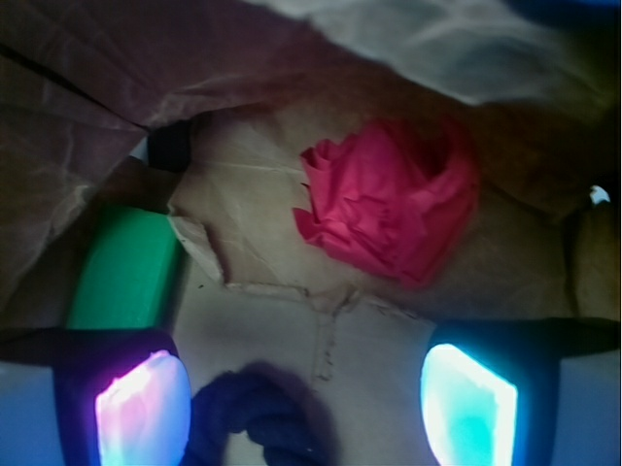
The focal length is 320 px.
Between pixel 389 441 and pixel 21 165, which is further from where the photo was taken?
pixel 389 441

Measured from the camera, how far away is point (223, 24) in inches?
2.66

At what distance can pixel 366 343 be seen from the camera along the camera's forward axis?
11.1 cm

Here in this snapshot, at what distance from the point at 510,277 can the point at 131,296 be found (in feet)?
0.434

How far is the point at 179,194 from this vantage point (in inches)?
4.64

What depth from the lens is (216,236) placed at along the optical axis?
0.114 meters

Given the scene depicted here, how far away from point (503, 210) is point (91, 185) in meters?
0.137

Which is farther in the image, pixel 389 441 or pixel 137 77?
pixel 389 441

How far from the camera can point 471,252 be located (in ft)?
0.374

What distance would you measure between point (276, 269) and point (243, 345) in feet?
0.098

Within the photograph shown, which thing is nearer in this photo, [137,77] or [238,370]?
[137,77]

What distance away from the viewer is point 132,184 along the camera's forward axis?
0.399 ft

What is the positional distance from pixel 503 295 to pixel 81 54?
0.446ft

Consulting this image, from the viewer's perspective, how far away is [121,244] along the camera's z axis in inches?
4.41

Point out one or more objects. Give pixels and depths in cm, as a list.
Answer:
- green block [126, 267]: 11.0 cm
- red paper [389, 200]: 8.3 cm

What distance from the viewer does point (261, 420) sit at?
0.092 meters

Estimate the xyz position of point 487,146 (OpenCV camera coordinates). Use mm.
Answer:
(67, -32, 109)

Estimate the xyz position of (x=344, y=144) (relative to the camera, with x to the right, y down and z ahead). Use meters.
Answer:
(0.014, -0.027, 0.092)
